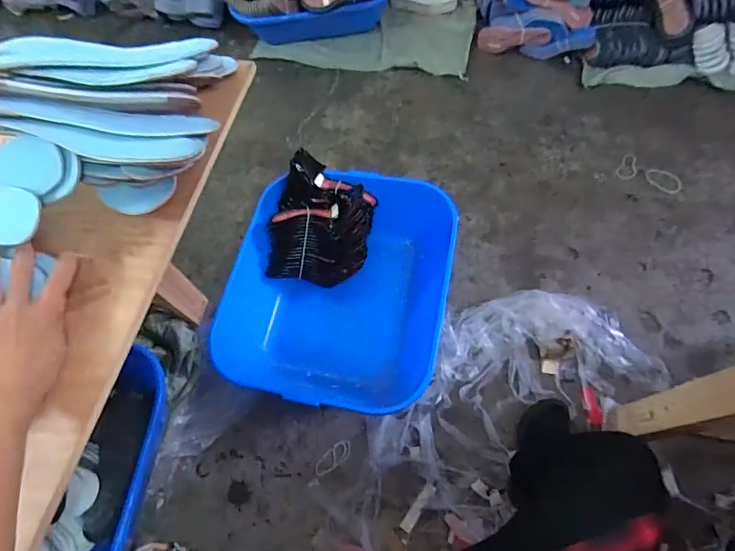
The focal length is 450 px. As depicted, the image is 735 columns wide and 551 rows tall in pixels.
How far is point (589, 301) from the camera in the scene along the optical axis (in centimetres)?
114.9

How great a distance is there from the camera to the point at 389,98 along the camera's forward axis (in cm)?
150.6

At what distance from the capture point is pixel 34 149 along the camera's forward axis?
43.9 cm

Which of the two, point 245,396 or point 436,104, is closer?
point 245,396

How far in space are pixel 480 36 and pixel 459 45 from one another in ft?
0.284

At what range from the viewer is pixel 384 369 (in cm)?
112.8

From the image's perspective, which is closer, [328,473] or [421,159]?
[328,473]

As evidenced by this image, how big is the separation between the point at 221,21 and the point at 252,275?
115.9 centimetres

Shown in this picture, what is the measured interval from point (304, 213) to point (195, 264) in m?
0.394

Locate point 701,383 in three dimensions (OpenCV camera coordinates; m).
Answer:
(0.516, 0.169, 0.736)

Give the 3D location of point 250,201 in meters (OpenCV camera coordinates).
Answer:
(-0.360, -0.227, 1.348)

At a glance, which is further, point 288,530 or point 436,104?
point 436,104

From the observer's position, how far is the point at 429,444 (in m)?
1.026

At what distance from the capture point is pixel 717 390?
2.310 feet

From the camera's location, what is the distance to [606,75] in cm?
148.4

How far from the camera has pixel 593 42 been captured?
4.874 feet

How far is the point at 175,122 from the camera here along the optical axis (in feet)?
1.582

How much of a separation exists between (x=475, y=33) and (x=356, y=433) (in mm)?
1407

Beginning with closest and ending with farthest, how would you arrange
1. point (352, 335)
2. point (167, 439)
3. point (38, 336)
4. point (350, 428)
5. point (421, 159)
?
1. point (38, 336)
2. point (167, 439)
3. point (350, 428)
4. point (352, 335)
5. point (421, 159)

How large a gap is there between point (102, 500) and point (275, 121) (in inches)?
48.60

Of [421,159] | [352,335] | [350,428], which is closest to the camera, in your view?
[350,428]

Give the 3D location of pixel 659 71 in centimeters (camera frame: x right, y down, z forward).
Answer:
(89.9, -63.1, 145.8)

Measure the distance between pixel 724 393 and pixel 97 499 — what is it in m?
1.104
